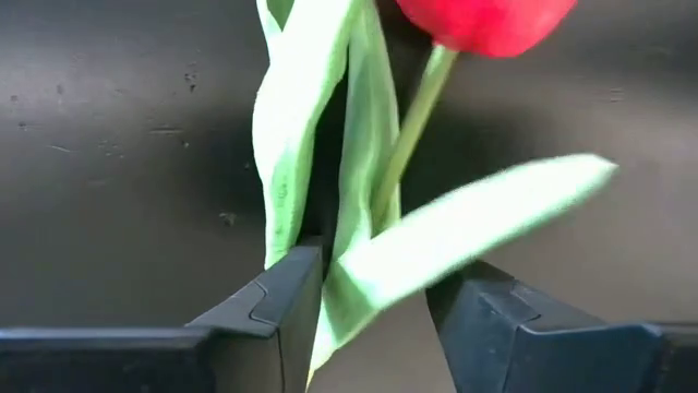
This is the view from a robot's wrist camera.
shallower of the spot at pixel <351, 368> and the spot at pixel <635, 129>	the spot at pixel <635, 129>
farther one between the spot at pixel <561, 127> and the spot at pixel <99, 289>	the spot at pixel <99, 289>
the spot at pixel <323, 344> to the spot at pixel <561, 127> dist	8.8 cm
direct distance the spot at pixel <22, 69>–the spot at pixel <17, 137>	2.0 cm
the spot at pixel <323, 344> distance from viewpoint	10.0 cm
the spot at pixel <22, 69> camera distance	9.4 cm
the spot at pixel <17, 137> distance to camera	10.1 cm
